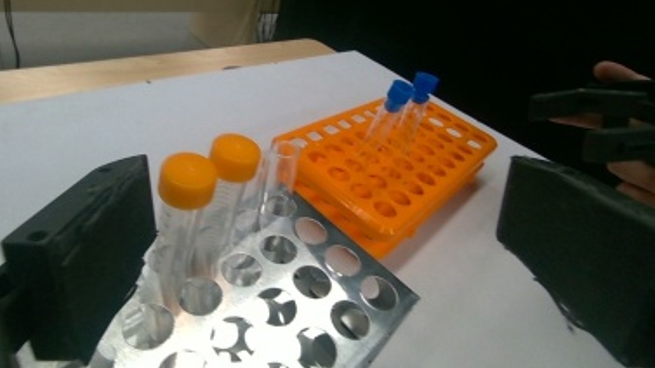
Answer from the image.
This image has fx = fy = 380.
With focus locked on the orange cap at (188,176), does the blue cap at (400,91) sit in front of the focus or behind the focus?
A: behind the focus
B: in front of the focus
A
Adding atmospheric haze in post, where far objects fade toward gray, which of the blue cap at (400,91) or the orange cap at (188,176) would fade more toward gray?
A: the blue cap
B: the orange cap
A
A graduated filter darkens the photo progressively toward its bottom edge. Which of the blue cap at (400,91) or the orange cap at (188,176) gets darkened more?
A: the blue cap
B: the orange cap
B
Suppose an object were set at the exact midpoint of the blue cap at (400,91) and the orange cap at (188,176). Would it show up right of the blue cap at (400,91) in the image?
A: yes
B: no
B
